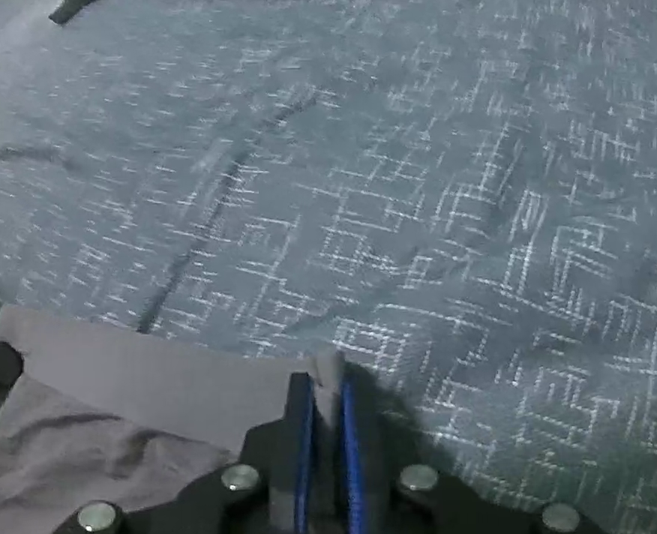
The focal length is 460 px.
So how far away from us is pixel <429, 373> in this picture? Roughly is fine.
Depth: 0.14 m.
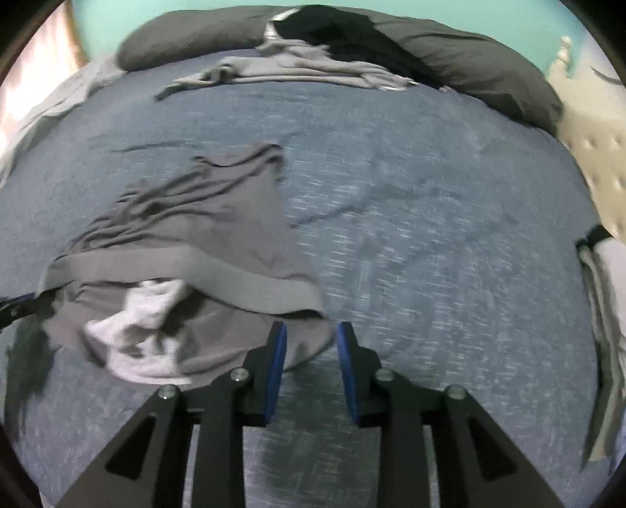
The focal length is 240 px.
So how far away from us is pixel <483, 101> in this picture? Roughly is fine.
Depth: 0.47 m.
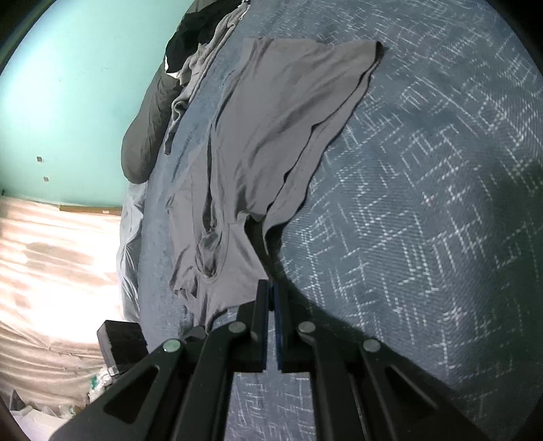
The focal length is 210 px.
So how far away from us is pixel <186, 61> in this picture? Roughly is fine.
Depth: 0.54 m.
